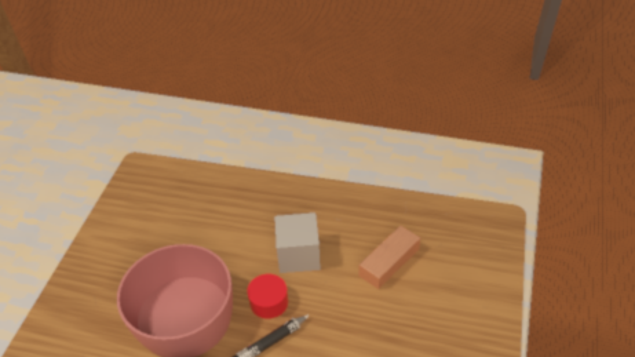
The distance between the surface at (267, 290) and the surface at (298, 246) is 0.052 m.
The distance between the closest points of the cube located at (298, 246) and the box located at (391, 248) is 0.040 m.
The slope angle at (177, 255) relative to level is 86 degrees.
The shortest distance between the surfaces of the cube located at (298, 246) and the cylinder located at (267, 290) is 0.018 m.
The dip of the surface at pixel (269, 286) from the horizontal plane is 0 degrees.
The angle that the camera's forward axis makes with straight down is 45 degrees.
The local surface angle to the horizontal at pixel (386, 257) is 1 degree.
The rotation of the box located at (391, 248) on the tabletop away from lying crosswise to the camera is 48 degrees.
